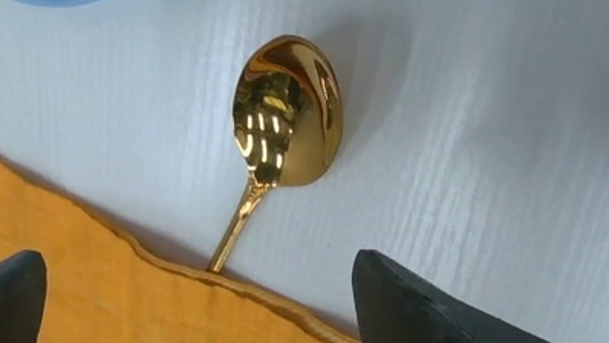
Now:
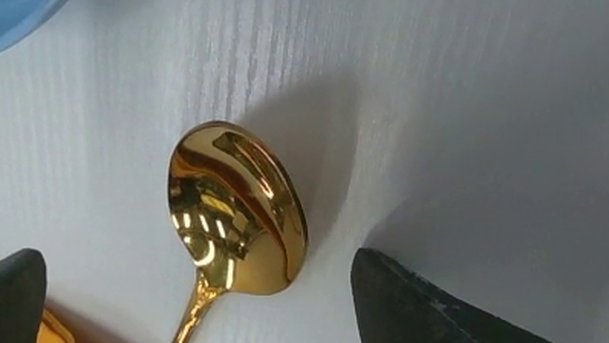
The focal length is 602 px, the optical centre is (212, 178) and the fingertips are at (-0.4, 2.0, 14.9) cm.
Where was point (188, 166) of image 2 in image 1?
[261, 69]
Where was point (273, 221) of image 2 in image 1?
[322, 110]
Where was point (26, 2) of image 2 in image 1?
out of view
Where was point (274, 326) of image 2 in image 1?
[312, 212]
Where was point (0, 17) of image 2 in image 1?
out of view
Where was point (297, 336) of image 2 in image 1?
[330, 218]
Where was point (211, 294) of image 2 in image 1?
[260, 190]
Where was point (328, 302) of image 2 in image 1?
[355, 187]
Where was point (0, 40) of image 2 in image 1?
out of view
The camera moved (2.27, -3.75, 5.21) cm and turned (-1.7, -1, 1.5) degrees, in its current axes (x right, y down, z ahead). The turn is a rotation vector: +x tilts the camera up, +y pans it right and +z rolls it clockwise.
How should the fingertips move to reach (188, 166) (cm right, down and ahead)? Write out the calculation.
Same point in image 1: (261, 69)
Lens distortion: small
With the camera's turn undone = (261, 69) rotated by (1.7, 1, -1.5) degrees = (269, 49)
Parallax in y = 49 - 166 = -117 px
Pixels from centre = 49 - 178 = -129 px
Depth = (focal length * move down - pixels from centre * move ahead) / parallax = (602 * (-3.75) - (-129) * 5.21) / (-117) = (-2257.5 - (-672.09)) / (-117) = -1585.41 / (-117) = 13.6 cm
Right of the camera = (x - centre x) * depth / focal length = (188 - 212) * 13.6 / 602 = -0.5 cm
Down from the camera = (y - centre y) * depth / focal length = (166 - 178) * 13.6 / 602 = -0.3 cm
From the fingertips = (right, down, depth) - fingertips = (-0.5, -0.3, 13.6) - (-0.4, 2.0, 14.9) = (-0.1, -2.3, -1.3) cm
Between the fingers? no
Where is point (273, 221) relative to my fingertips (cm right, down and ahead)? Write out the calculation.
Same point in image 1: (322, 110)
Lens distortion: small
With the camera's turn undone = (322, 110) rotated by (1.7, 1, -1.5) degrees = (331, 89)
Parallax in y = 89 - 221 = -132 px
Pixels from centre = 89 - 178 = -89 px
Depth = (focal length * move down - pixels from centre * move ahead) / parallax = (602 * (-3.75) - (-89) * 5.21) / (-132) = (-2257.5 - (-463.69)) / (-132) = -1793.81 / (-132) = 13.6 cm
Right of the camera = (x - centre x) * depth / focal length = (273 - 212) * 13.6 / 602 = 1.4 cm
Down from the camera = (y - centre y) * depth / focal length = (221 - 178) * 13.6 / 602 = 1.0 cm
From the fingertips = (right, down, depth) - fingertips = (1.4, 1.0, 13.6) - (-0.4, 2.0, 14.9) = (1.8, -1.0, -1.3) cm
Between the fingers? maybe
